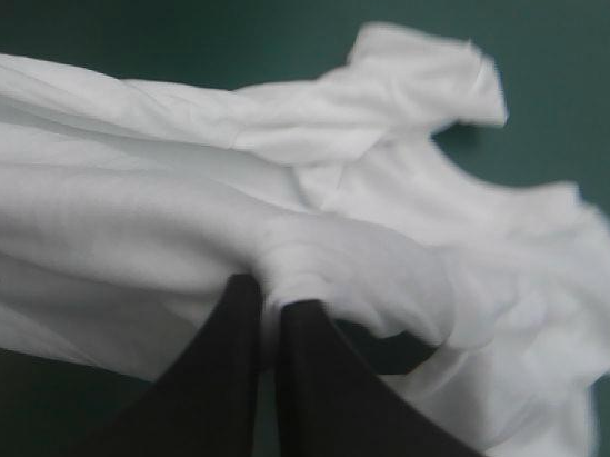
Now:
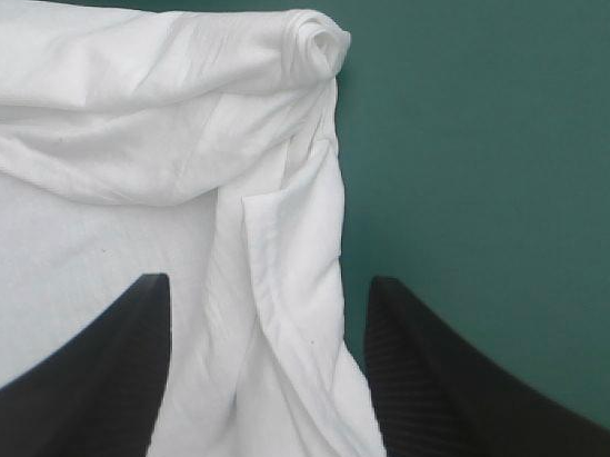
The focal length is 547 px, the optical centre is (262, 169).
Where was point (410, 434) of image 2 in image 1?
on the gripper
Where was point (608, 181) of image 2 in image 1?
[607, 177]
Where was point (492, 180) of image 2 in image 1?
[521, 162]
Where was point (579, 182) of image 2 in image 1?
[586, 174]
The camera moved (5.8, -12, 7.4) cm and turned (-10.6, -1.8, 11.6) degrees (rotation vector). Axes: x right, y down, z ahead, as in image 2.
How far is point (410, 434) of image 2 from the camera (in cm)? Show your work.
Match in image 1: it moves with the camera, so can't triangulate
Depth ≈ 9.2 cm
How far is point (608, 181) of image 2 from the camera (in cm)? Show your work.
Match in image 1: (607, 177)
Lens distortion: small
Corrected for the turn = (607, 177) rotated by (10.6, 1.8, -11.6) degrees = (625, -1)
Disparity in y = -1 - 181 = -182 px
Pixels from centre = -1 - 169 = -170 px
Depth = (focal length · move down - pixels from centre · move ahead) / disparity = (547 · (-12) - (-170) · 7.4) / (-182) = (-6564 - (-1258)) / (-182) = -5306 / (-182) = 29.2 cm
